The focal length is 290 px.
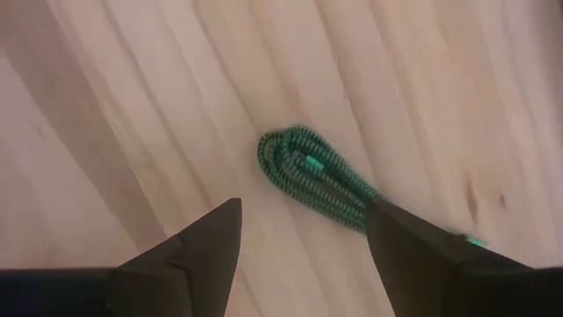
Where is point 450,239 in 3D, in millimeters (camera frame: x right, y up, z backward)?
(44, -20, -73)

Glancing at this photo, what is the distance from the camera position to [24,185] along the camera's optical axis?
5.36 inches

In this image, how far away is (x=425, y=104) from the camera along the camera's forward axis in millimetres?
157

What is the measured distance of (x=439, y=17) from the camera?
0.495 ft

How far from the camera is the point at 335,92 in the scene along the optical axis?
5.89 inches

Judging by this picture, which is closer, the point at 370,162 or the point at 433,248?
the point at 433,248

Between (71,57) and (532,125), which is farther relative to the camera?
(532,125)

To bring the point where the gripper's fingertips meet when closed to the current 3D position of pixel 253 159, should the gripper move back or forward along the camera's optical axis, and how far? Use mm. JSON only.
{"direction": "forward", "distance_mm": 40}

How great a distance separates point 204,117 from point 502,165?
17.5cm

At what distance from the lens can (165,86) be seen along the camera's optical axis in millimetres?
138

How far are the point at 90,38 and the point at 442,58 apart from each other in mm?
179

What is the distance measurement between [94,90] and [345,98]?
4.88 inches

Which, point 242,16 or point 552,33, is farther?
point 552,33

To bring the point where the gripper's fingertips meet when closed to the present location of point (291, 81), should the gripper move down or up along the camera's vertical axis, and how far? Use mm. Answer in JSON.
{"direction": "up", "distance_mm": 59}

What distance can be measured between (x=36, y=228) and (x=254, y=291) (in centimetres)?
11.5

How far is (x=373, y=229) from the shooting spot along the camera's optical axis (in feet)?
0.32

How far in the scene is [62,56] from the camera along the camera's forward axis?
0.428 ft

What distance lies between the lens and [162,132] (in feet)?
0.46

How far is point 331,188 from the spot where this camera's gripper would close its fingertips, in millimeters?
47

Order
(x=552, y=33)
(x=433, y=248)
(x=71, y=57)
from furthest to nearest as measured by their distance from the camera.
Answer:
(x=552, y=33)
(x=71, y=57)
(x=433, y=248)

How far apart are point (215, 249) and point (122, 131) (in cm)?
9.8

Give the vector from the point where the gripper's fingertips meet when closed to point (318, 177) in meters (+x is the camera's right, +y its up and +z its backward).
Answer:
(0.010, 0.010, -0.041)

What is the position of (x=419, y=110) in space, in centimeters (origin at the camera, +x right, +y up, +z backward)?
(7.8, 2.8, -15.7)

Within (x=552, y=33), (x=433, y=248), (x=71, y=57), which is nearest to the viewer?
(x=433, y=248)

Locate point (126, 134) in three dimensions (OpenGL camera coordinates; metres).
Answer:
(-0.075, 0.013, -0.139)

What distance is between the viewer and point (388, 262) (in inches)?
3.46

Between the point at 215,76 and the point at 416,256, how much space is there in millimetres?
116
